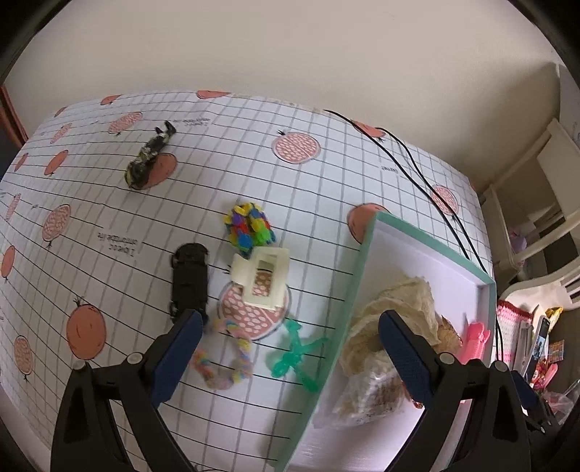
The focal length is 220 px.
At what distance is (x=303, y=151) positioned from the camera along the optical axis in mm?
286

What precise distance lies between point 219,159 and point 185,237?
0.375 feet

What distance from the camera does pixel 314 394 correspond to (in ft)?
0.54

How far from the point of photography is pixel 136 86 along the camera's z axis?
32.1 centimetres

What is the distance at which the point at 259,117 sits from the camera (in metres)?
0.31

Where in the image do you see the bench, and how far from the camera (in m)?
(308,188), 0.262 m

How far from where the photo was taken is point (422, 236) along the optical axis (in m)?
0.23

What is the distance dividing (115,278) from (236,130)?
25.4 cm

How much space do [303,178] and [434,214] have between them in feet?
0.68

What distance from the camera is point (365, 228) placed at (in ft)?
0.83

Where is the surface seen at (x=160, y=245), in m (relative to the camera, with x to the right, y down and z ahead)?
(-0.136, -0.005, 0.208)

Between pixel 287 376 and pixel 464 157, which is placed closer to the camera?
pixel 287 376

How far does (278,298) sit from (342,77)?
0.38 meters

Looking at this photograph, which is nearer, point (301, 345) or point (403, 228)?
point (301, 345)

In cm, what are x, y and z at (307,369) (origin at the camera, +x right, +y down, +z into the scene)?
(1.7, 11.0, 18.4)

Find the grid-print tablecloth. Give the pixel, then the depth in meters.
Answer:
(326, 188), 0.266 meters

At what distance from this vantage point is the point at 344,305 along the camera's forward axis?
0.21 metres

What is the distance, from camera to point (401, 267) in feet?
0.77

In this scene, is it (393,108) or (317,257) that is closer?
(317,257)
